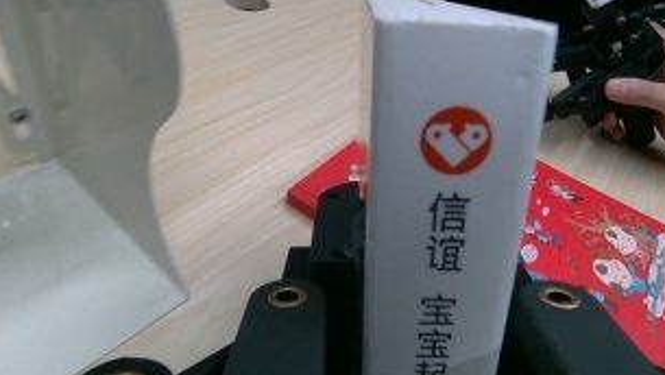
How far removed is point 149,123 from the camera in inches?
7.61

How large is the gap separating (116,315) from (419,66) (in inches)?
9.02

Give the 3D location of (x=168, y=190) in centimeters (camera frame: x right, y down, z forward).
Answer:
(-10.2, 0.2, 30.0)

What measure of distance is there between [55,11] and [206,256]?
0.453ft

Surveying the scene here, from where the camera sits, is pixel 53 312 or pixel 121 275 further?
pixel 121 275

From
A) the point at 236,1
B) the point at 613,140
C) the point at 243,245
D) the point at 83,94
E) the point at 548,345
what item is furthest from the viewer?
the point at 236,1

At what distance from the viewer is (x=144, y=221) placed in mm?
242

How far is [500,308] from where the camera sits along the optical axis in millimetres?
62

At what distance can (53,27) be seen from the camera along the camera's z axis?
0.214 metres

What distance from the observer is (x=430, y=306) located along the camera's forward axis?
0.205 ft

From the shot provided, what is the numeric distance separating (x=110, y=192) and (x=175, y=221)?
0.040 metres

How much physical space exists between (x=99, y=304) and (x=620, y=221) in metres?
0.342

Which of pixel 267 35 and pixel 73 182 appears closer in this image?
pixel 73 182

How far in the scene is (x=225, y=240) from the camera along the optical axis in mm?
279

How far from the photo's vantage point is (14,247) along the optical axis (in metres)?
0.251

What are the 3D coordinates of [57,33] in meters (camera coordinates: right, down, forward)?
(-0.121, -0.068, 0.214)

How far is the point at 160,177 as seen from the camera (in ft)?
1.009

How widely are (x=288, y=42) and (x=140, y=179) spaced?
11.49 inches

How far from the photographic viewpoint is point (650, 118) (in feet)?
1.358

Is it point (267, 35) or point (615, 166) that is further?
point (267, 35)

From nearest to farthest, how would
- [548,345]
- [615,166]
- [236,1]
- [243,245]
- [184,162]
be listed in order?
[548,345], [243,245], [184,162], [615,166], [236,1]

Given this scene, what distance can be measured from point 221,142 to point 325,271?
280 mm

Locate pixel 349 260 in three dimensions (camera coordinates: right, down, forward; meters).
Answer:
(0.003, 0.012, 0.078)
